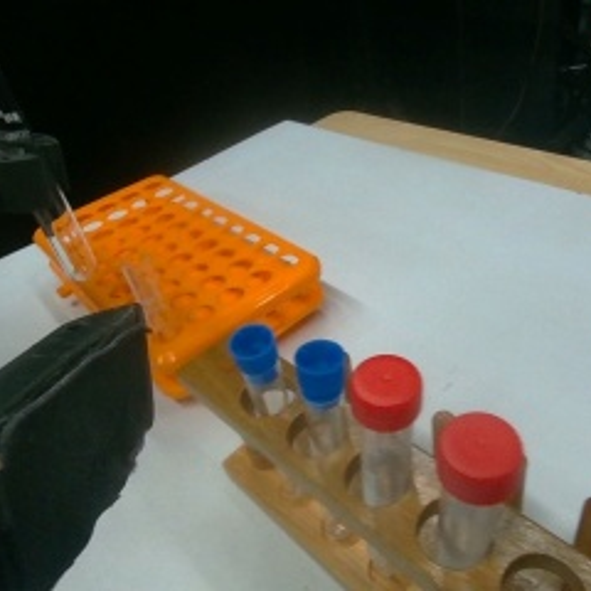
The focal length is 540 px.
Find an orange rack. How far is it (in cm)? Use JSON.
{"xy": [213, 274], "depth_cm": 36.0}
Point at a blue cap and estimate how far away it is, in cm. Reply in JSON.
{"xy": [318, 355], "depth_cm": 17.1}
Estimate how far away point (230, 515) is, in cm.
27.0
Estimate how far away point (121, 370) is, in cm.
7.6
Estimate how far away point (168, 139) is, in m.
1.172
